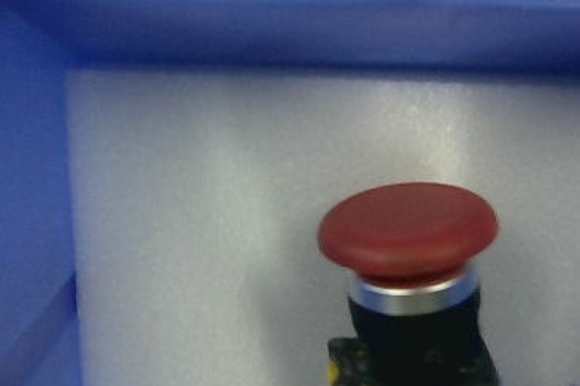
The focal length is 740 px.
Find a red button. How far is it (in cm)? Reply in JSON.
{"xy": [404, 235], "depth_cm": 15.8}
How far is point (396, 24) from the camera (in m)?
0.15
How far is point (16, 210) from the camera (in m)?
0.15
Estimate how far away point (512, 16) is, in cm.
14.1
